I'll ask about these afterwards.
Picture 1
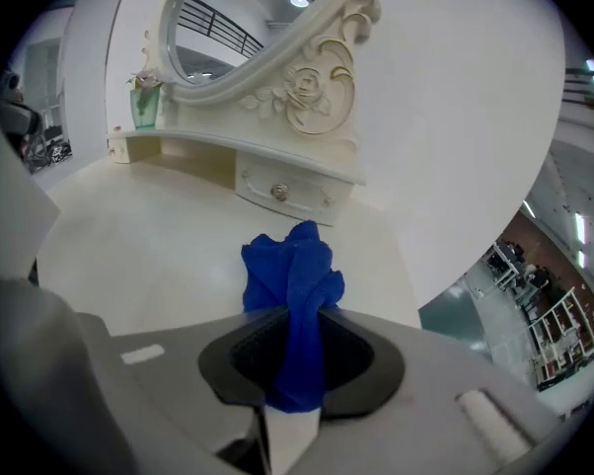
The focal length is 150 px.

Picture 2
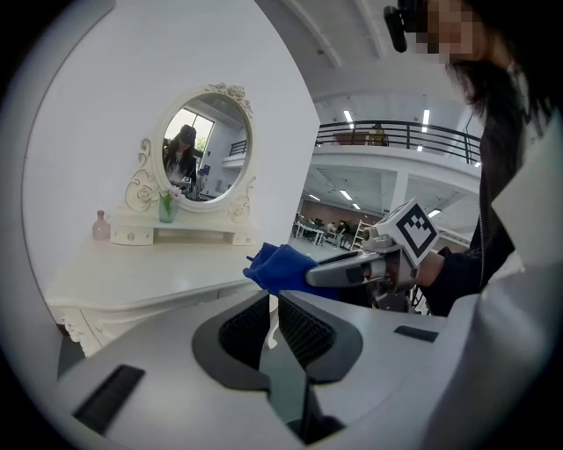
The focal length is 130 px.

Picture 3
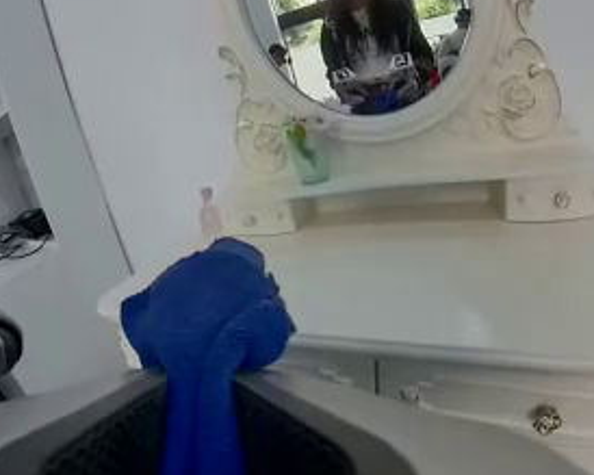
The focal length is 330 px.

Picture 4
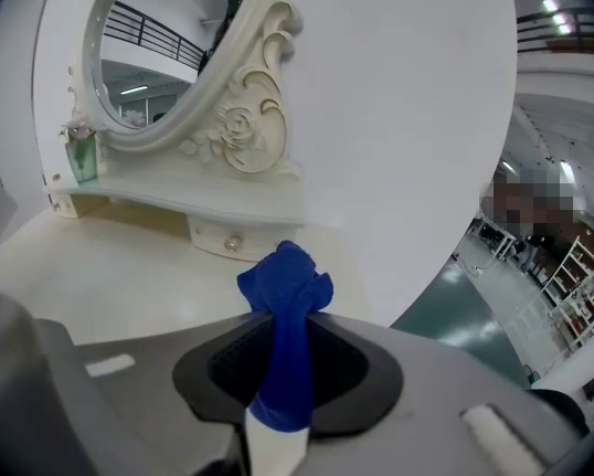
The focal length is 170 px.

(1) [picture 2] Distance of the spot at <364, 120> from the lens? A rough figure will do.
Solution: 98 inches
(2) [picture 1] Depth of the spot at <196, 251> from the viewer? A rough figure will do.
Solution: 6 inches
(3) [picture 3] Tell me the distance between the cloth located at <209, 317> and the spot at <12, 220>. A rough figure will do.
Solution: 67 inches
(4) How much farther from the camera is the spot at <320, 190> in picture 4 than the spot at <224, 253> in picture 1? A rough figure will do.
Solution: 7 inches
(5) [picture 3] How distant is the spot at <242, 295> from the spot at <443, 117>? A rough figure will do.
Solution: 24 inches
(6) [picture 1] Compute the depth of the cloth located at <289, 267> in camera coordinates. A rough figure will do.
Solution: 4 inches
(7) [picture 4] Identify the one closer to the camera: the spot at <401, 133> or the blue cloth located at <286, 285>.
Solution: the blue cloth located at <286, 285>
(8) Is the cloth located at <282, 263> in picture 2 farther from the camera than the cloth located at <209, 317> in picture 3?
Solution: yes
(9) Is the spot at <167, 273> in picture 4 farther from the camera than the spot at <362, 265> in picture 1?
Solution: yes
